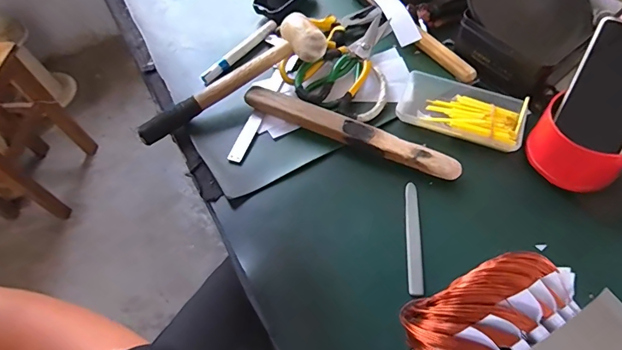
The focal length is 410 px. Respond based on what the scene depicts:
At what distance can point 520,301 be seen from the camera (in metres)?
0.213

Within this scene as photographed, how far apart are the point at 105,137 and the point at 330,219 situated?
128.7cm

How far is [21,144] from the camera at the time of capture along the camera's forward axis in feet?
4.772

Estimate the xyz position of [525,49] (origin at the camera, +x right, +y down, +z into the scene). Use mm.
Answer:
(281, -164, 522)

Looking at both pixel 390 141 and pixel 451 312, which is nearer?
pixel 451 312

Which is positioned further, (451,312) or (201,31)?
(201,31)

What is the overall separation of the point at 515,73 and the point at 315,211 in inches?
11.92

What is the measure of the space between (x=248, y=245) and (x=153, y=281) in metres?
0.966

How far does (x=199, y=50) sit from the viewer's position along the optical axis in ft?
2.059

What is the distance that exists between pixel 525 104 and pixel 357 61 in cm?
22.2

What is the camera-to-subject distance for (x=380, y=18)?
1.962 ft

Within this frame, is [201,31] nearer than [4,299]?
No

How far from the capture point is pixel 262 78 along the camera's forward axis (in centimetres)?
55.5

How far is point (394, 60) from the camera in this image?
1.848 ft

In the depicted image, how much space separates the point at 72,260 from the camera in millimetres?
1338

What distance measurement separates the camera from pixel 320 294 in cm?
41.9

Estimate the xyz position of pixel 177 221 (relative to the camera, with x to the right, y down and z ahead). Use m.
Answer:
(-0.422, 0.151, 1.345)

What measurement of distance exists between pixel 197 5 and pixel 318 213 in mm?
432

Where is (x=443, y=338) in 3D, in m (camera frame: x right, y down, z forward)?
(0.075, 0.093, 0.225)

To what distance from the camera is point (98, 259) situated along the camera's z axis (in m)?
1.331

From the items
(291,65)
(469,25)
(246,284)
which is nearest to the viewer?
(246,284)

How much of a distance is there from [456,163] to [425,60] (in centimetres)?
19.2

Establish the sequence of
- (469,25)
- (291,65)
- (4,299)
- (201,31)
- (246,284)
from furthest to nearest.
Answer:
(201,31) → (291,65) → (469,25) → (246,284) → (4,299)
